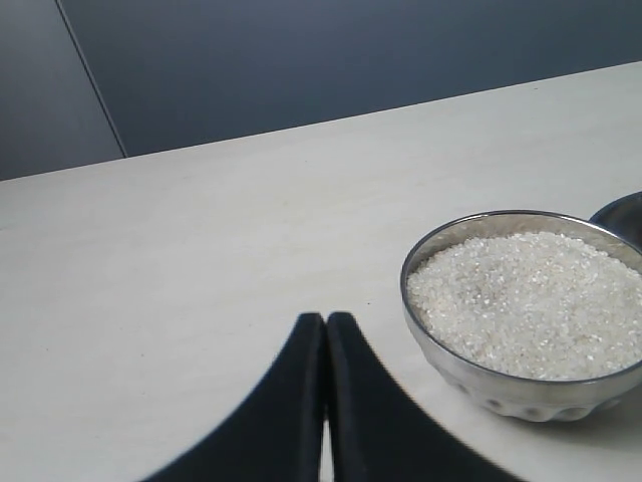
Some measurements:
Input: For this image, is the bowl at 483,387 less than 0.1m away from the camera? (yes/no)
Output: no
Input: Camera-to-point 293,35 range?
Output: 0.856m or so.
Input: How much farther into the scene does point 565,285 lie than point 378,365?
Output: Around 0.194m, I think.
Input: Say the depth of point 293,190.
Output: The depth is 0.534m.
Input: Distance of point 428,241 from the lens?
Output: Roughly 0.318m.
